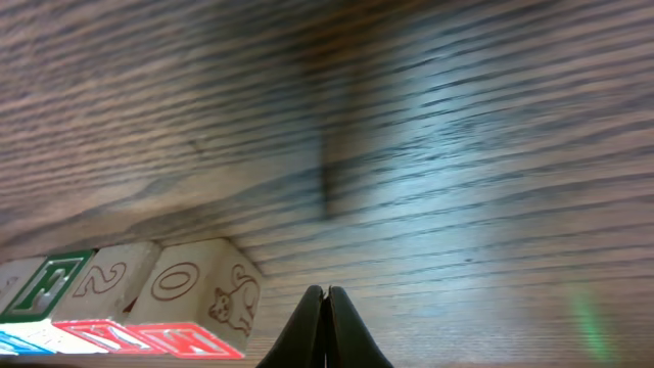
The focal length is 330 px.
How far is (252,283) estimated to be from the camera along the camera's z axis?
0.410ft

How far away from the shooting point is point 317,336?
68 mm

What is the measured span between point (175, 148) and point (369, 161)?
52 mm

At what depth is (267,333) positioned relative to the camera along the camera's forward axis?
7.11 inches

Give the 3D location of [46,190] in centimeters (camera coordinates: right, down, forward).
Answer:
(-9.2, 0.3, 10.9)

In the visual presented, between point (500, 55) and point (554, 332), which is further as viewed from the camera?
point (554, 332)

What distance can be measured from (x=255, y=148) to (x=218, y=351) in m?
0.072

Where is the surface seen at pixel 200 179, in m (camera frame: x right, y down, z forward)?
(-0.036, -0.001, 0.096)

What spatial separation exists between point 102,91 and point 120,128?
11 millimetres

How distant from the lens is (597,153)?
0.074 meters

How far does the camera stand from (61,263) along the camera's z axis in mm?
135

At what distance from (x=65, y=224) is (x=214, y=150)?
0.080 m

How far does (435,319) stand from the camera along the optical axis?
0.144m

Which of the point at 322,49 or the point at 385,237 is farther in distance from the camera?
the point at 385,237

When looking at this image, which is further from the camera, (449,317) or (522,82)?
(449,317)

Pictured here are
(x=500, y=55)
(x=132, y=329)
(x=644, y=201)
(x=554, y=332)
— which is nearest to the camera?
(x=500, y=55)

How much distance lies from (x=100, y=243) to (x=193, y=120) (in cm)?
8.5

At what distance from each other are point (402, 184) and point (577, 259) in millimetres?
65

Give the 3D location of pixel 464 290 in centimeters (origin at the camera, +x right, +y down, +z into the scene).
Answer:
(5.3, 4.1, 12.4)

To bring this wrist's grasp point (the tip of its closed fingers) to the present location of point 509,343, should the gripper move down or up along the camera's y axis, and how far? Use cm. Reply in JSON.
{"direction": "down", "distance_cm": 4.1}

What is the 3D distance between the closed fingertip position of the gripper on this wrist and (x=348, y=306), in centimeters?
1.8

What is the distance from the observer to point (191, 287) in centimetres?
10.5

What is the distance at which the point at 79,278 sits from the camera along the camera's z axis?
0.123 meters

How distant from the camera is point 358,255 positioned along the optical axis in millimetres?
115

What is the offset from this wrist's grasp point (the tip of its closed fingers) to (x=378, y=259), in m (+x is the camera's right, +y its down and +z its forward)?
(0.019, -0.008, 0.021)

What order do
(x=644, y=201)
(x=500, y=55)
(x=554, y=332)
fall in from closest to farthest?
(x=500, y=55) < (x=644, y=201) < (x=554, y=332)

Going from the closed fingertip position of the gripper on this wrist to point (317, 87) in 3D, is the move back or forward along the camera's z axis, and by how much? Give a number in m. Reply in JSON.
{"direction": "back", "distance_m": 0.024}
